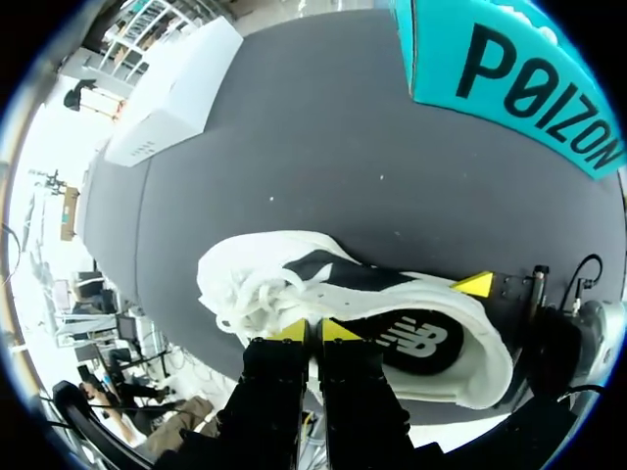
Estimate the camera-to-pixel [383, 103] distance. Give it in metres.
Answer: In camera coordinates, pixel [383, 103] has a depth of 0.193 metres.
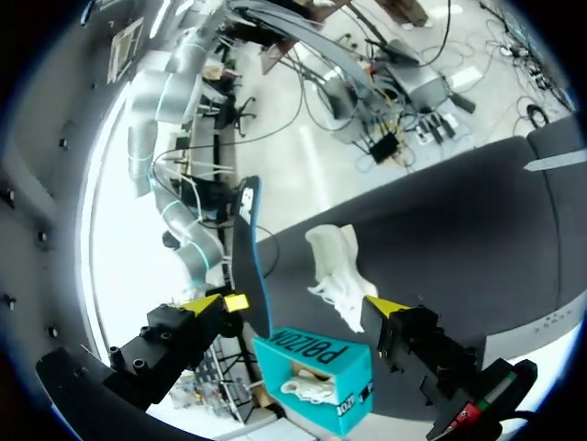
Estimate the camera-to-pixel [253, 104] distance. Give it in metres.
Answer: In camera coordinates, pixel [253, 104] has a depth of 2.553 metres.
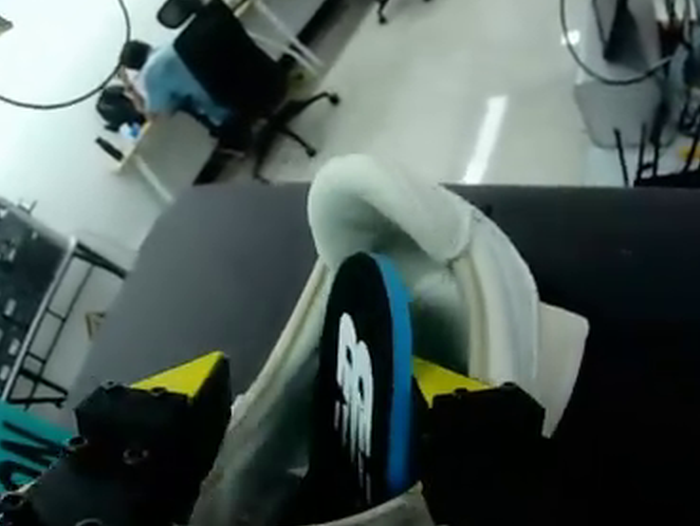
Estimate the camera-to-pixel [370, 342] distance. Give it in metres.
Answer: In camera coordinates, pixel [370, 342] has a depth of 0.103 metres.
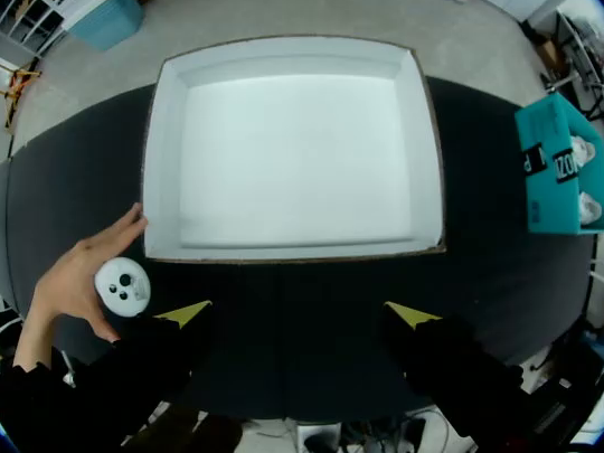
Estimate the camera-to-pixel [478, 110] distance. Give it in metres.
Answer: In camera coordinates, pixel [478, 110] has a depth of 0.341 metres.
